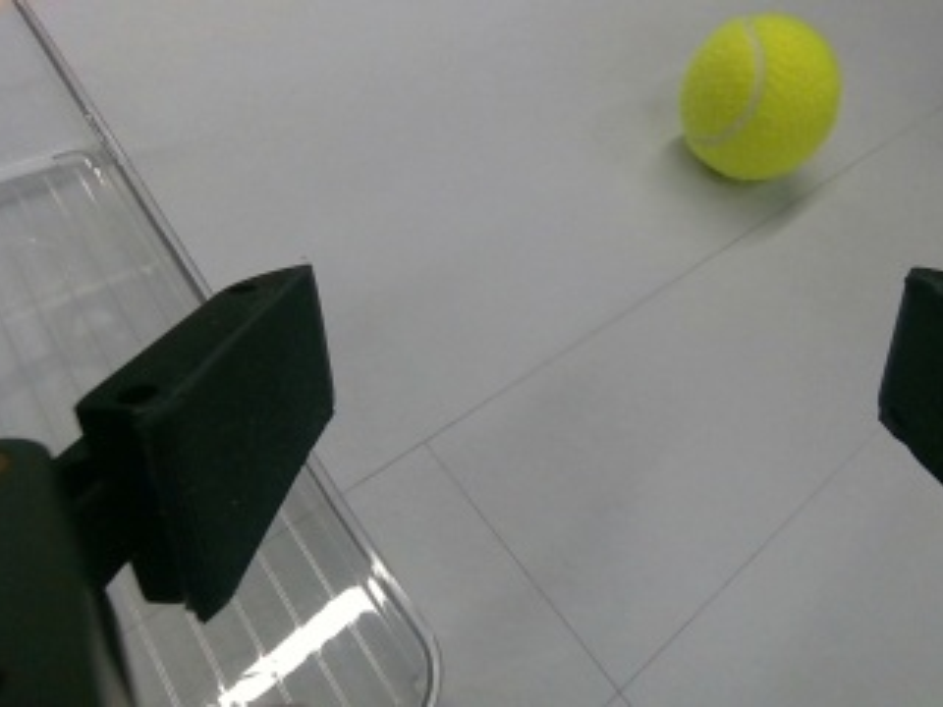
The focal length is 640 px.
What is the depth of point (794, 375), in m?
0.237
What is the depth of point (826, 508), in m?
0.210
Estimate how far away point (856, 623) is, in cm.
19.0
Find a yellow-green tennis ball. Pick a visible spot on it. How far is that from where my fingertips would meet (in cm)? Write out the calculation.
Where the fingertips would meet: at (594, 326), depth ≈ 10.8 cm
Yellow-green tennis ball: at (758, 98), depth ≈ 24.7 cm
Ahead = object depth - fingertip depth = 24.7 - 10.8 = 13.9 cm
Right of the fingertips ≈ 7.0 cm
Down from the fingertips ≈ -9.4 cm
Straight-line distance = √(ahead² + right² + down²) = √(13.9² + 7.0² + (-9.4)²) = 18.2 cm
